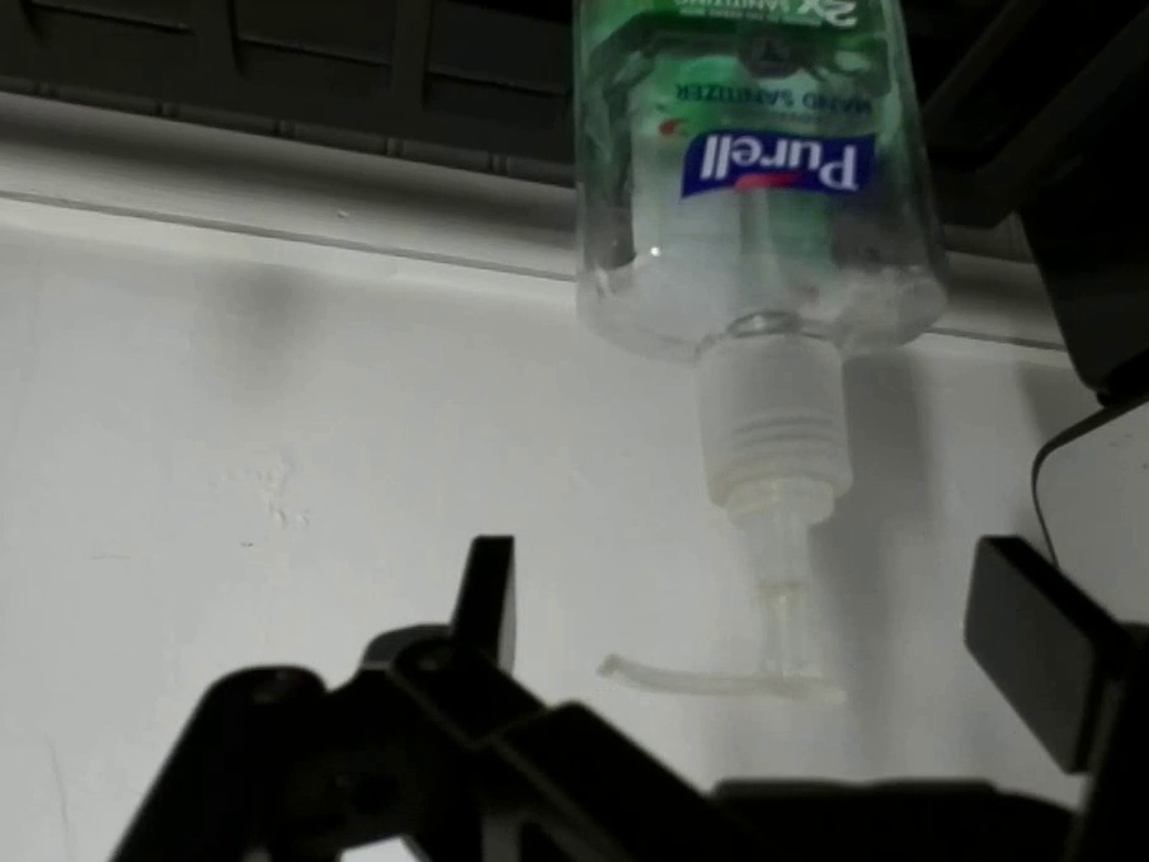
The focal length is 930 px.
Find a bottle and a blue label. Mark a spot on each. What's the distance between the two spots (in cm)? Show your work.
Bottle: at (763, 258), depth ≈ 19.4 cm
Blue label: at (740, 160), depth ≈ 19.5 cm
Offset across the image ≈ 2.1 cm
Depth offset = 19.5 - 19.4 = 0.1 cm
Distance = sqrt(offset across the image^2 + depth offset^2) = sqrt(2.1^2 + 0.1^2) = 2.1 cm
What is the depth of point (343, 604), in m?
0.33
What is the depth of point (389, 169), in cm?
37.8
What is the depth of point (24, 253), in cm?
33.8
